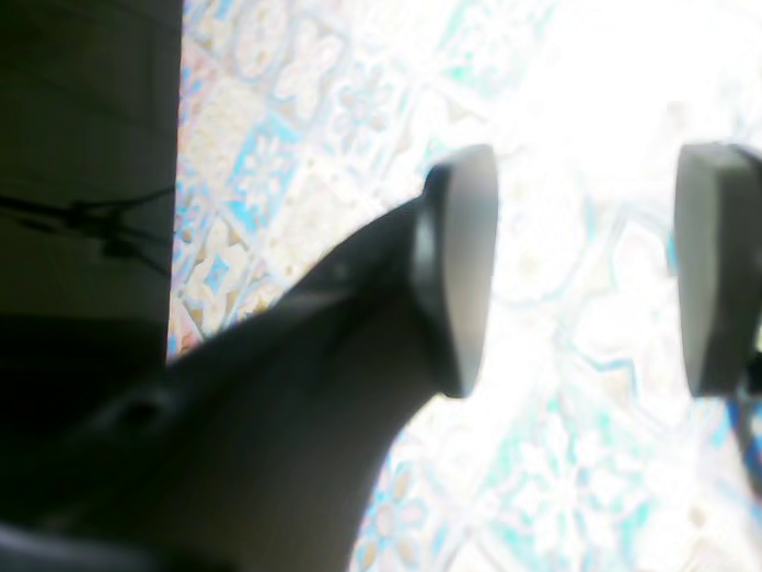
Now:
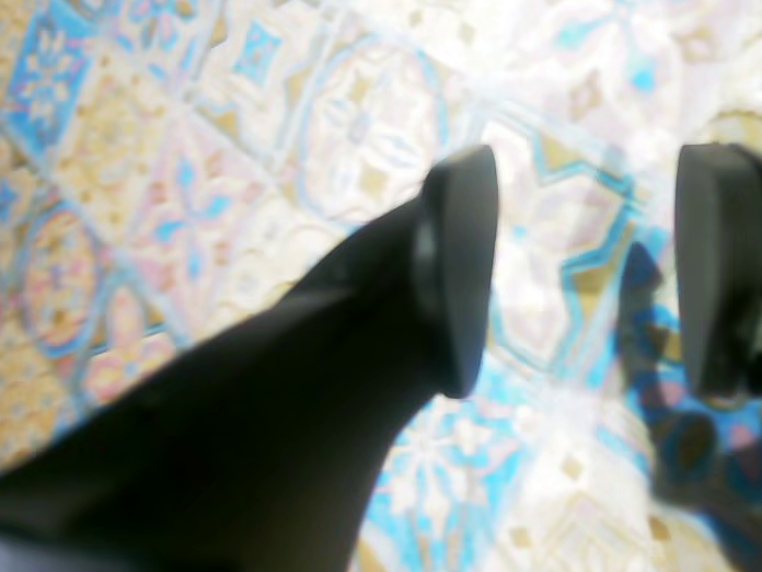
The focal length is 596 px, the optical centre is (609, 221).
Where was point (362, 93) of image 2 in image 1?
[522, 194]
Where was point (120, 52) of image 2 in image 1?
[324, 155]
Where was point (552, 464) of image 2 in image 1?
[679, 513]
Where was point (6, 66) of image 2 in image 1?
[225, 162]
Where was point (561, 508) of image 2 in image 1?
[686, 554]
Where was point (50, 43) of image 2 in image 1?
[267, 146]
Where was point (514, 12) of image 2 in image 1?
[649, 133]
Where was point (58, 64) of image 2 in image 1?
[272, 163]
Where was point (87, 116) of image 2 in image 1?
[294, 206]
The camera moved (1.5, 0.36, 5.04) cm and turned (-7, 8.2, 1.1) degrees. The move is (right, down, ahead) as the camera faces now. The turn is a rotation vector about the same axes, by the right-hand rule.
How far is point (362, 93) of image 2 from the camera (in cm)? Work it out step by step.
Same point in image 1: (522, 194)
Lens distortion: small
With the camera's turn undone = (522, 194) rotated by (7, -8.2, -1.1) degrees = (429, 121)
Shift in x = 429 - 362 = 67 px
Pixels from centre = 429 - 609 = -180 px
Depth = (focal length * move right - pixels from centre * move ahead) / shift = (596 * 1.5 - (-180) * 5.04) / 67 = (894 - (-907.2)) / 67 = 1801.2 / 67 = 26.9 cm
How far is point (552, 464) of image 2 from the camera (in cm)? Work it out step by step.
Same point in image 1: (679, 513)
Lens distortion: small
With the camera's turn undone = (679, 513) rotated by (7, -8.2, -1.1) degrees = (597, 425)
Shift in x = 597 - 552 = 45 px
Pixels from centre = 597 - 609 = -12 px
Depth = (focal length * move right - pixels from centre * move ahead) / shift = (596 * 1.5 - (-12) * 5.04) / 45 = (894 - (-60.48)) / 45 = 954.48 / 45 = 21.2 cm
